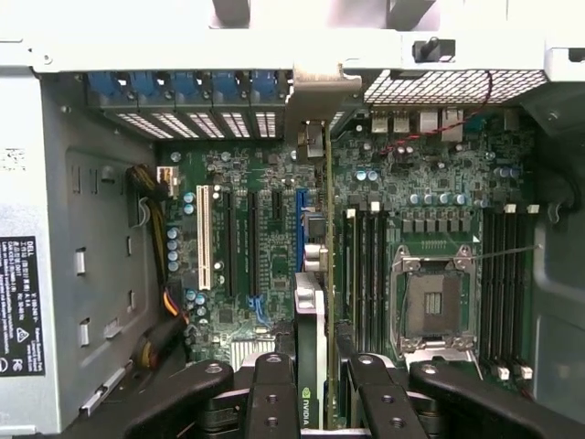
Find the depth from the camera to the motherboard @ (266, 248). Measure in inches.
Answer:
I'd estimate 12.1 inches.
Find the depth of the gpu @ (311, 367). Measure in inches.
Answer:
I'd estimate 5.1 inches.
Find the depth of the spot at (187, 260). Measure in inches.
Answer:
I'd estimate 12.0 inches.
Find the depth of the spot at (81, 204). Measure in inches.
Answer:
I'd estimate 7.4 inches.
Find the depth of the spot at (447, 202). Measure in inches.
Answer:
I'd estimate 12.0 inches.
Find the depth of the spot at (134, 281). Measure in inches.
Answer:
I'd estimate 10.1 inches.
